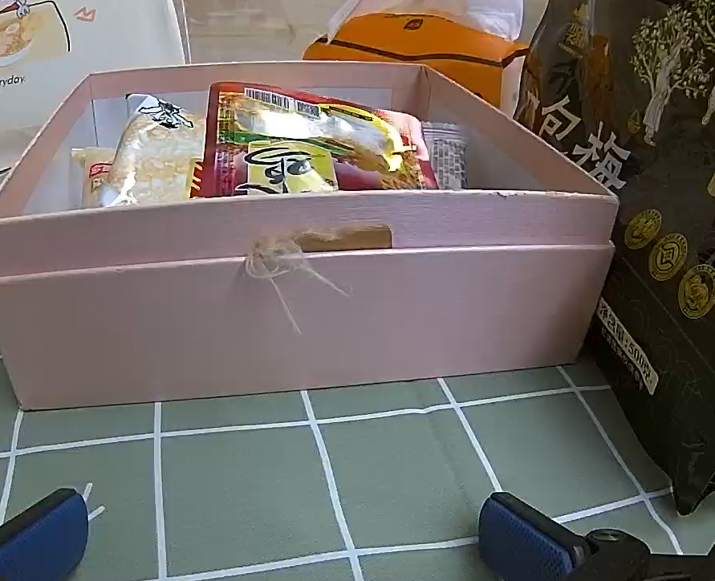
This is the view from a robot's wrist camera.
**Question:** Depth ordering question: pixel <396, 543> in front of pixel <154, 334> relative to the camera? (yes/no)
**Answer:** yes

**Question:** I need the actual distance from pixel <92, 303> to pixel <134, 192>, not the on-screen one. Give it in inches.
**Answer:** Estimated: 1.6in.

**Question:** Let me know the depth of pixel <448, 81>. Give it in inches.
**Answer:** That's 11.9in.

**Question:** Distance of pixel <243, 490> relative to pixel <543, 150>? Give it in inches.
**Answer:** That's roughly 6.5in.

**Question:** What's the z-distance of pixel <92, 303> from the camera? Give it in inches.
**Answer:** 6.1in or so.

**Question:** How far into the scene is pixel <543, 150>, counting from the camera? Give it in inches.
**Answer:** Roughly 8.7in.

**Question:** Which sits further from the lens, pixel <243, 490> or pixel <134, 192>?
**Answer:** Pixel <134, 192> is farther.

**Question:** Estimate the distance that separates pixel <396, 543> and pixel <154, 334>. Give it in inches.
**Answer:** My estimate is 3.5in.

